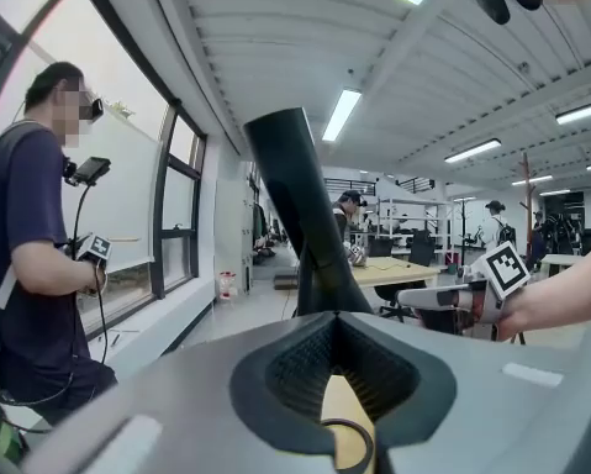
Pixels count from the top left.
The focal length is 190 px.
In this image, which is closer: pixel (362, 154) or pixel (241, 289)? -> Pixel (241, 289)
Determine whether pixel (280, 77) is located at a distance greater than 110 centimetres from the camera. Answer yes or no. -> Yes
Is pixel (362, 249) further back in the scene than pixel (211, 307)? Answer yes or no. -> No
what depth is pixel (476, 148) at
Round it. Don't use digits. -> One hundred ninety-five centimetres
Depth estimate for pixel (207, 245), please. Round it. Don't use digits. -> Two hundred seventy centimetres
